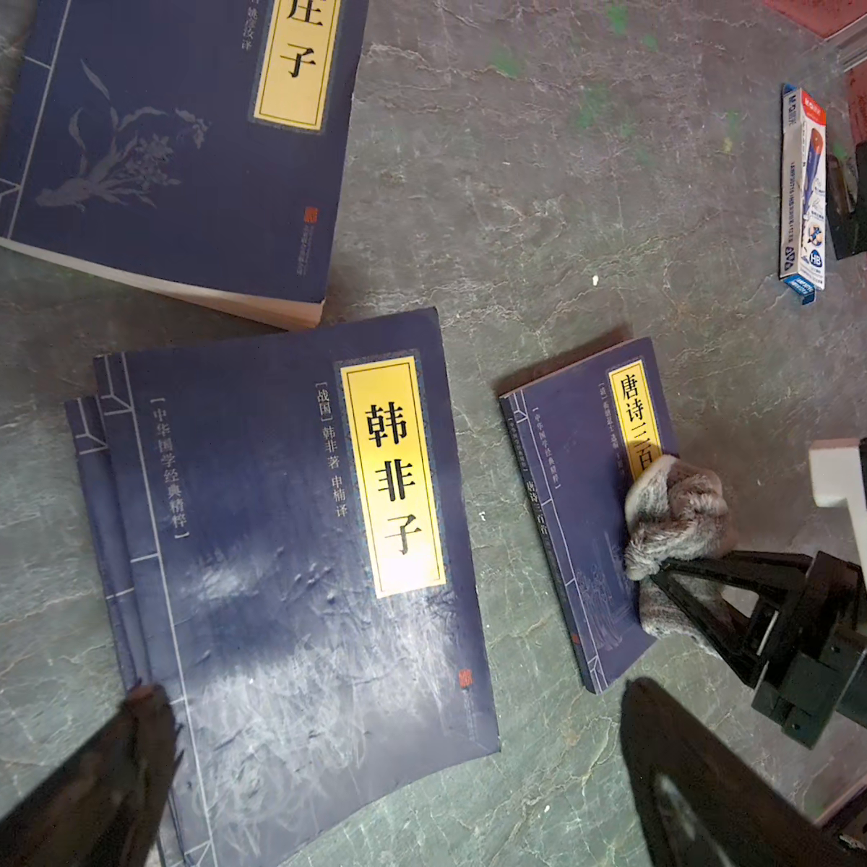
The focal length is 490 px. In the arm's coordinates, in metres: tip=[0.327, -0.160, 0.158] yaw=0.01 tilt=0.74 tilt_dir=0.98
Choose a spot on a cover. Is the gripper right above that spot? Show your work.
Cover: at (285, 441)
Where the gripper would land: (274, 602)
Error right in the picture ≈ 0.002 m
Error up in the picture ≈ 0.058 m
Picture right, in the arm's axes = (cos(yaw), sin(yaw)) = (cos(0.01), sin(0.01)) = (1.000, 0.010)
Picture up, in the arm's axes = (-sin(yaw), cos(yaw)) = (-0.010, 1.000)
Move = error right × picture right + error up × picture up = 0.002 × (1.000, 0.010) + 0.058 × (-0.010, 1.000) = (0.001, 0.058) m
New position = tip + move = (0.327, -0.160) + (0.001, 0.058) = (0.328, -0.102) m
Distance to move = √(0.001² + 0.058²) = 0.058 m
Lined up (within 0.02 m)? 0.058 ≥ 0.02, so no
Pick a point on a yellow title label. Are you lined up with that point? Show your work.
Yellow title label: at (391, 467)
Where the gripper would land: (274, 602)
Error right in the picture ≈ 0.041 m
Error up in the picture ≈ 0.048 m
Picture right, in the arm's axes = (cos(yaw), sin(yaw)) = (cos(0.01), sin(0.01)) = (1.000, 0.010)
Picture up, in the arm's axes = (-sin(yaw), cos(yaw)) = (-0.010, 1.000)
Move = error right × picture right + error up × picture up = 0.041 × (1.000, 0.010) + 0.048 × (-0.010, 1.000) = (0.041, 0.048) m
New position = tip + move = (0.327, -0.160) + (0.041, 0.048) = (0.368, -0.112) m
Distance to move = √(0.041² + 0.048²) = 0.063 m
Lined up (within 0.02 m)? 0.063 ≥ 0.02, so no
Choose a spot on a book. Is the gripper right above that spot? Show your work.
Book: at (170, 164)
Where the gripper would land: (274, 602)
Error right in the picture ≈ -0.043 m
Error up in the picture ≈ 0.169 m
Picture right, in the arm's axes = (cos(yaw), sin(yaw)) = (cos(0.01), sin(0.01)) = (1.000, 0.010)
Picture up, in the arm's axes = (-sin(yaw), cos(yaw)) = (-0.010, 1.000)
Move = error right × picture right + error up × picture up = -0.043 × (1.000, 0.010) + 0.169 × (-0.010, 1.000) = (-0.045, 0.169) m
New position = tip + move = (0.327, -0.160) + (-0.045, 0.169) = (0.282, 0.009) m
Distance to move = √((-0.045)² + 0.169²) = 0.175 m
Lined up (within 0.02 m)? 0.175 ≥ 0.02, so no
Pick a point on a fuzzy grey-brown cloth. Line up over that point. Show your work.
Fuzzy grey-brown cloth: at (675, 503)
Where the gripper would land: (274, 602)
Error right in the picture ≈ 0.258 m
Error up in the picture ≈ 0.030 m
Picture right, in the arm's axes = (cos(yaw), sin(yaw)) = (cos(0.01), sin(0.01)) = (1.000, 0.010)
Picture up, in the arm's axes = (-sin(yaw), cos(yaw)) = (-0.010, 1.000)
Move = error right × picture right + error up × picture up = 0.258 × (1.000, 0.010) + 0.030 × (-0.010, 1.000) = (0.258, 0.033) m
New position = tip + move = (0.327, -0.160) + (0.258, 0.033) = (0.585, -0.127) m
Distance to move = √(0.258² + 0.033²) = 0.260 m
Lined up before the move (within 0.02 m)? 0.260 ≥ 0.02, so no
